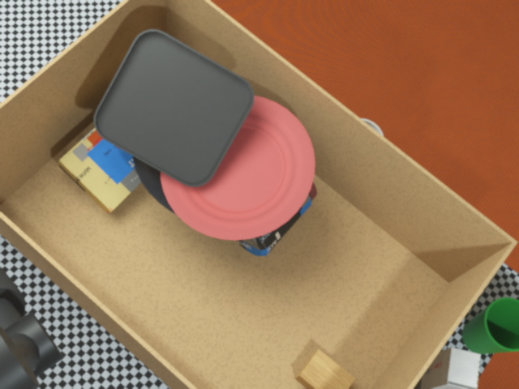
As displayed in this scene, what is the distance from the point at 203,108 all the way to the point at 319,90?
0.157m

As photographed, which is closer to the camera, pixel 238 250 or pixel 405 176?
pixel 405 176

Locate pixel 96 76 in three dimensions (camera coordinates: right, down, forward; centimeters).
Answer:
(-23.8, -17.2, 100.1)

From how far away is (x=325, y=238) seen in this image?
1070mm

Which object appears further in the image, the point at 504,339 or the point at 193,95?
the point at 504,339

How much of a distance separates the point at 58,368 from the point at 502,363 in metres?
1.291

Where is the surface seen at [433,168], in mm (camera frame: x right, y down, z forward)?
(510, -75, 2019)

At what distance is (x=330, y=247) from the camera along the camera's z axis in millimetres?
1066

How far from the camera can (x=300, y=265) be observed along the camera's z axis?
105.0 cm

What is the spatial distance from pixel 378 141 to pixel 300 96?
0.130 meters

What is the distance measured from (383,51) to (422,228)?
126.1cm

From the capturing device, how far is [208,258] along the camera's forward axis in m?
1.038

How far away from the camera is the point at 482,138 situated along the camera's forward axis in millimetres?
2074

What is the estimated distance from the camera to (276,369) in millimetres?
990

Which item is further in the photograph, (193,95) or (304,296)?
(304,296)

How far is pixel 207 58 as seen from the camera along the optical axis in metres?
0.909

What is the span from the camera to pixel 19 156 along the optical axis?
975 millimetres
